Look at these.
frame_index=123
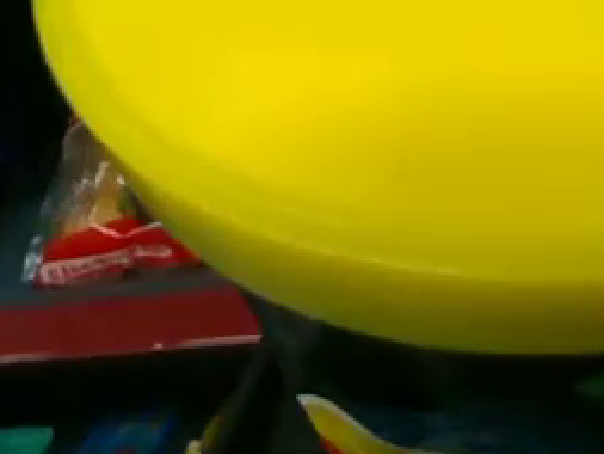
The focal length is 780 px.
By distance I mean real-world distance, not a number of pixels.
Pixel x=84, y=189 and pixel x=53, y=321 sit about 9.8 centimeters from each other.
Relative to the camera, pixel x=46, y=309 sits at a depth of 58.0 centimeters.
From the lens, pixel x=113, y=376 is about 108.6 centimeters away.
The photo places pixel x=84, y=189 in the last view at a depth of 60.4 centimeters.
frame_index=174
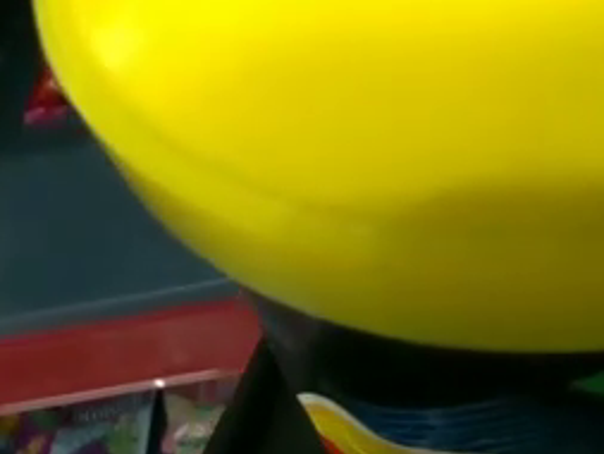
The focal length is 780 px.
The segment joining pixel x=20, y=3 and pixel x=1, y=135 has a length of 10.7 centimeters.
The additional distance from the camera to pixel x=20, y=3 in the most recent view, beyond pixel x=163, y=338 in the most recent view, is 19.5 centimeters.
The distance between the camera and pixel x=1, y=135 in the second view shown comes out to 53.4 centimeters.
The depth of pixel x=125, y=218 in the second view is 44.4 centimeters.
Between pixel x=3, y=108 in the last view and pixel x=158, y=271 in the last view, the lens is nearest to pixel x=158, y=271 in the last view.
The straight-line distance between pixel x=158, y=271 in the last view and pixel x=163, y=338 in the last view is 3.6 centimeters.
